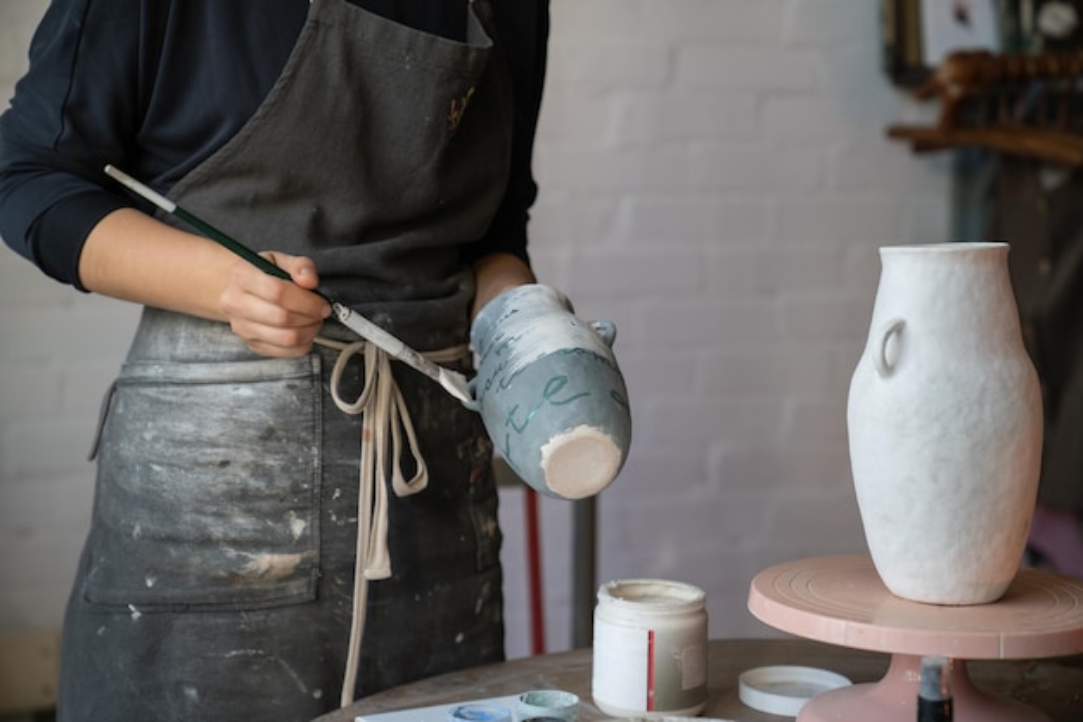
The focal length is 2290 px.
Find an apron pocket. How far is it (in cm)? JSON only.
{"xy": [208, 487], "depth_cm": 174.0}
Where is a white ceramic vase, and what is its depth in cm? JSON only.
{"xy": [945, 426], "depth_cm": 152.0}
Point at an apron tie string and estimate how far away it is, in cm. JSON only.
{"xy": [376, 471], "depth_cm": 175.5}
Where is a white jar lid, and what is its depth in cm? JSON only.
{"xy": [786, 688], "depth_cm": 169.5}
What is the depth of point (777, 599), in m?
1.547
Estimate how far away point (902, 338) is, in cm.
154.1
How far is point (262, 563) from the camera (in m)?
1.737
